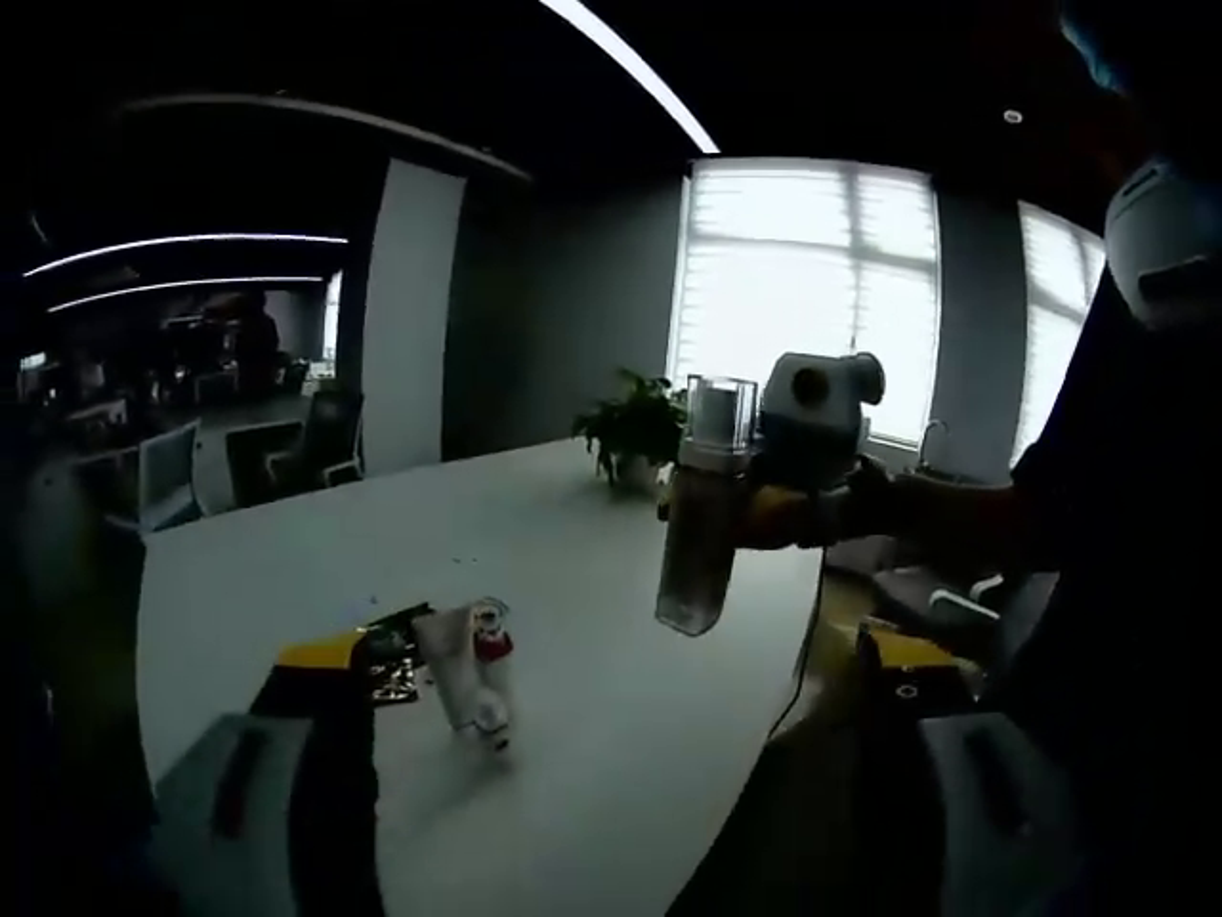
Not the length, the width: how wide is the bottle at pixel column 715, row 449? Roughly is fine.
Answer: About 3 cm.
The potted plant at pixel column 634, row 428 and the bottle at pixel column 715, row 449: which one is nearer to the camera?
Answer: The bottle is the nearer one.
